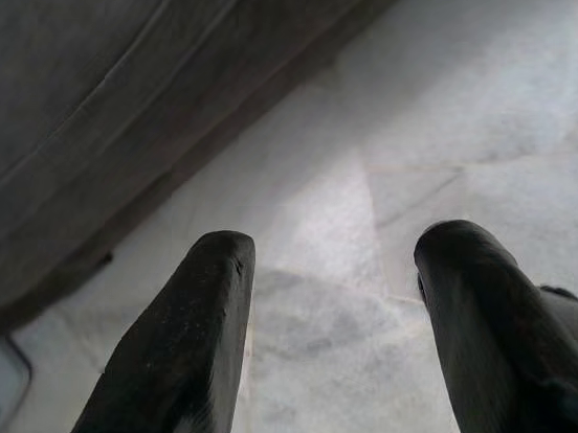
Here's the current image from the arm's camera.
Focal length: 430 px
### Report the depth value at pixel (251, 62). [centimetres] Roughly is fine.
39 cm, roughly.

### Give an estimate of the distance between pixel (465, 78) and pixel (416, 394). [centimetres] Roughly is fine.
It's about 46 cm.

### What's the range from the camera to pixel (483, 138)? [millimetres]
Estimated at 588 mm.

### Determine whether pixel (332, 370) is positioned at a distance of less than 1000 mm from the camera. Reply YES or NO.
YES.

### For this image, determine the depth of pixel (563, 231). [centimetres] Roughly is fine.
About 56 cm.

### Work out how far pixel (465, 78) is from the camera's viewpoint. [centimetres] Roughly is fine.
Depth: 59 cm.

